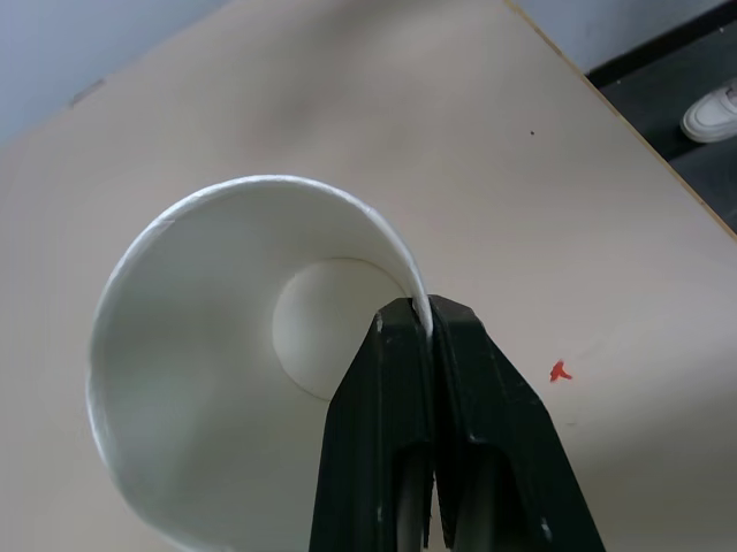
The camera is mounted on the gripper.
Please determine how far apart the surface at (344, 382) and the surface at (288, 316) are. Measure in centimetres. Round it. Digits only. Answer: 8
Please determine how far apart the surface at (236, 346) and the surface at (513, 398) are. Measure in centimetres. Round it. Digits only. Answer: 9
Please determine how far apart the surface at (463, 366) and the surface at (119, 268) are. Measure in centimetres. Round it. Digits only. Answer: 7
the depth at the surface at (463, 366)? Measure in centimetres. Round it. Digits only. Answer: 7
